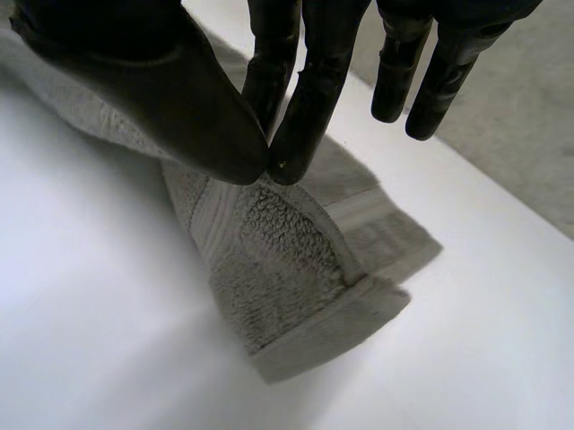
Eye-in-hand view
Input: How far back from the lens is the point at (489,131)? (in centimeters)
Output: About 63.3 centimeters.
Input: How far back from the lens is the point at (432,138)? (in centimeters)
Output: About 67.1 centimeters.
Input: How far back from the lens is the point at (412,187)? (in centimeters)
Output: About 52.8 centimeters.
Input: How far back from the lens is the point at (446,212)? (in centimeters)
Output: About 51.6 centimeters.
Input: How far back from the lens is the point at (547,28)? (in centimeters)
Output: About 54.2 centimeters.
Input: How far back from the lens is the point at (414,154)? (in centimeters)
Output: About 59.9 centimeters.
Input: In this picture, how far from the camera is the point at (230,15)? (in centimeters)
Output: I'd estimate 70.9 centimeters.
